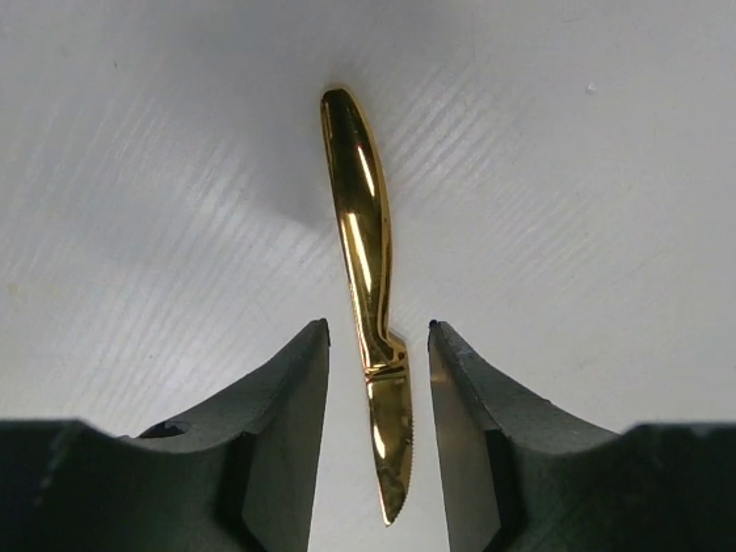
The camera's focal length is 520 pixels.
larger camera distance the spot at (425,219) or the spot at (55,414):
the spot at (55,414)
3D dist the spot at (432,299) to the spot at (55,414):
6 inches
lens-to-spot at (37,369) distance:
8 inches
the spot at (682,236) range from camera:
8 inches
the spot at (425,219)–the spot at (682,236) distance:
4 inches
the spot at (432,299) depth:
8 inches
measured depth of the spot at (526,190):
7 inches
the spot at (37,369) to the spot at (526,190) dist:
7 inches
